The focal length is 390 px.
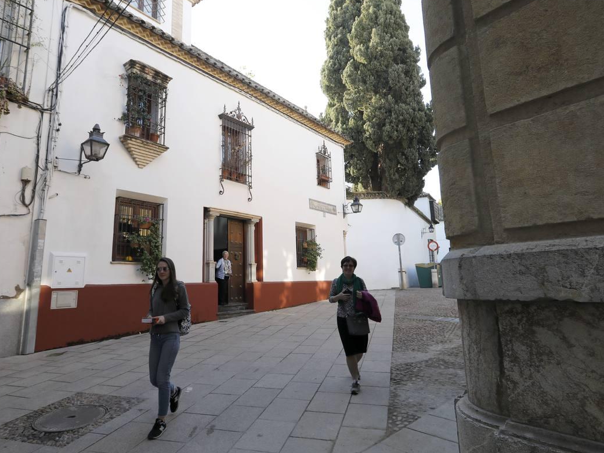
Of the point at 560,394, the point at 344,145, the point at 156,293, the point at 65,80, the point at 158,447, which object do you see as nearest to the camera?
the point at 560,394

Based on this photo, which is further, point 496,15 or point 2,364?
point 2,364

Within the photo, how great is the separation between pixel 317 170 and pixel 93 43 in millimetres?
9123

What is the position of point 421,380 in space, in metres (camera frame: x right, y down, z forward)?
(1.50, 1.94, 5.10)

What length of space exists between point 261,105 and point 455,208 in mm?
11557

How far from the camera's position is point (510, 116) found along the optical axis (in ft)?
7.39

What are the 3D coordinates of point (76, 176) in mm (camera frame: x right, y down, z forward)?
(-4647, -1029, 7865)

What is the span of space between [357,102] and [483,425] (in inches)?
801

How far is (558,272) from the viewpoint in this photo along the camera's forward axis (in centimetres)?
190

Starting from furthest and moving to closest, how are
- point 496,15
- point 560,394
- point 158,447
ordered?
1. point 158,447
2. point 496,15
3. point 560,394

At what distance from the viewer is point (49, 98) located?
25.2ft

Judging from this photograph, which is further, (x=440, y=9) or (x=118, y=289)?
(x=118, y=289)

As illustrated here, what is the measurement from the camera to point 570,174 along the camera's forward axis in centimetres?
199

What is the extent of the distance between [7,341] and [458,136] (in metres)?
7.91

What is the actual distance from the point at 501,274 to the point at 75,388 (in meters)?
5.23

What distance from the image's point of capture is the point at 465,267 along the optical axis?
7.44 feet

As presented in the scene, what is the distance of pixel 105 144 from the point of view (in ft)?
25.3

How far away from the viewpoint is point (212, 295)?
10.3 m

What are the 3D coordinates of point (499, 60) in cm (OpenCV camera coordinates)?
(113, -96, 229)

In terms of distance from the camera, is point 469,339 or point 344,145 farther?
point 344,145

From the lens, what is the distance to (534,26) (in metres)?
2.15

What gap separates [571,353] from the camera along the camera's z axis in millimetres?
1921

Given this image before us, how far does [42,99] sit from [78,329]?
4.62 metres
